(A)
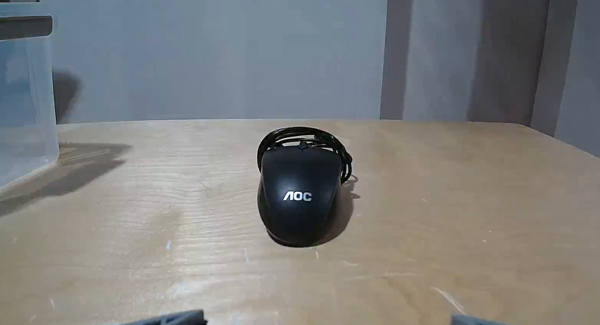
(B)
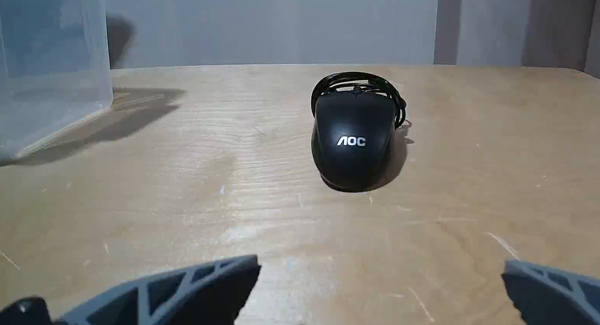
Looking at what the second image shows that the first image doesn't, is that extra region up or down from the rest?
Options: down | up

down

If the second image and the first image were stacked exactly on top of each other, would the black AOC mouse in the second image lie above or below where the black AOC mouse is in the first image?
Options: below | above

above

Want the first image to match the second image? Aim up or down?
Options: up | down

down

